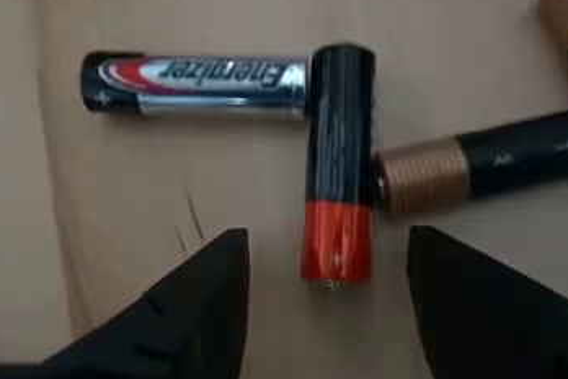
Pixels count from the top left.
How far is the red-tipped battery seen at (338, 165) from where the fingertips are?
Around 18mm
